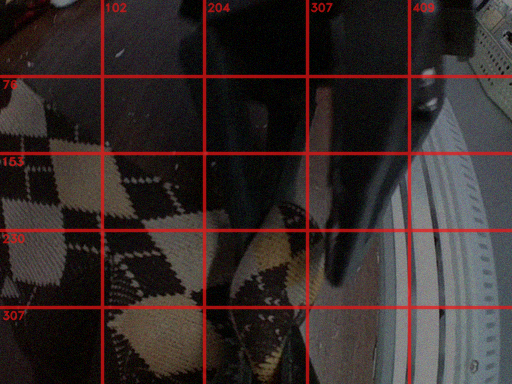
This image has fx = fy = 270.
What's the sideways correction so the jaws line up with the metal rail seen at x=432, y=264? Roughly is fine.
right: 0.11 m
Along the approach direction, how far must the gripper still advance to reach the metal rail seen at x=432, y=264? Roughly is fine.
about 0.06 m
